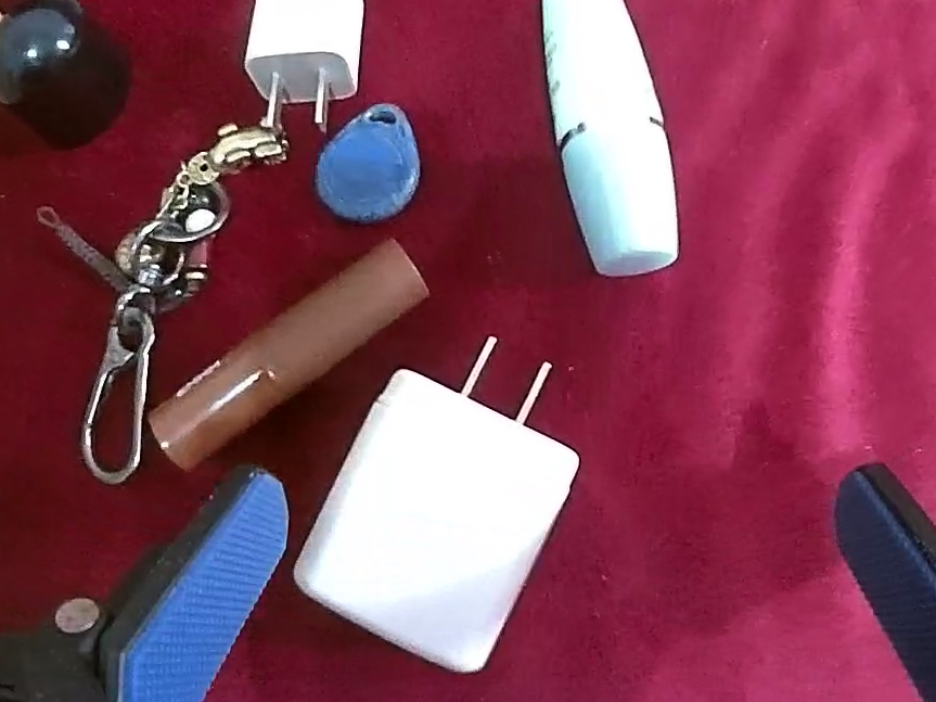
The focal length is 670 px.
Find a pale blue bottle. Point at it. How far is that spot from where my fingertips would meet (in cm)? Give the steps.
Where the fingertips would meet: pixel (573, 461), depth ≈ 12.9 cm
Pale blue bottle: pixel (610, 116), depth ≈ 15.0 cm
Forward = object depth − fingertip depth = 15.0 − 12.9 = 2.1 cm
Right of the fingertips ≈ 0.9 cm
Down from the fingertips ≈ -7.3 cm
Straight-line distance = √(forward² + right² + down²) = √(2.1² + 0.9² + (-7.3)²) = 7.6 cm
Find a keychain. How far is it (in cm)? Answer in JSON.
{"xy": [166, 264], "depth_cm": 14.6}
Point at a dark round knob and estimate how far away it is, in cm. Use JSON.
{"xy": [55, 66], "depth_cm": 13.3}
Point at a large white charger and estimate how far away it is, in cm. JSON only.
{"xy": [437, 527], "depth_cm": 11.6}
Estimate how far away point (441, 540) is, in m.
0.12
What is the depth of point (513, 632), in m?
0.13
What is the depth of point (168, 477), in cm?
13.4
